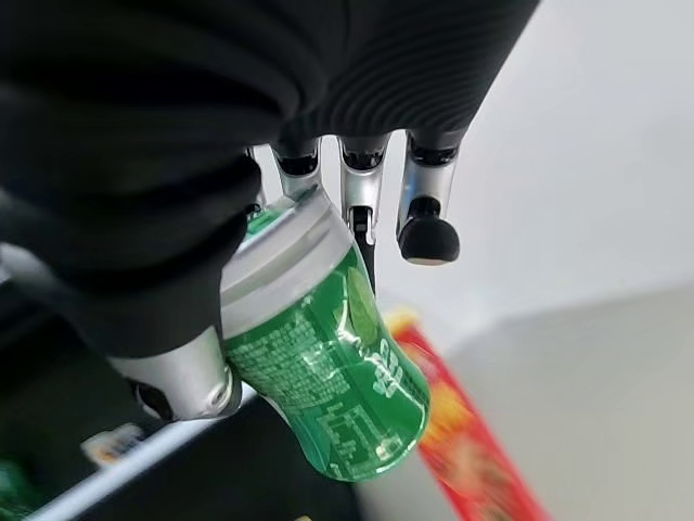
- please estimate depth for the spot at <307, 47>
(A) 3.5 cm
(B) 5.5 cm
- B
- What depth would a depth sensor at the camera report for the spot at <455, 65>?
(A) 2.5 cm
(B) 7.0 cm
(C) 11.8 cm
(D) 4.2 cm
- B
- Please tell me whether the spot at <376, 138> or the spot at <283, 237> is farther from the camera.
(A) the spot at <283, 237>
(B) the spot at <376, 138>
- B
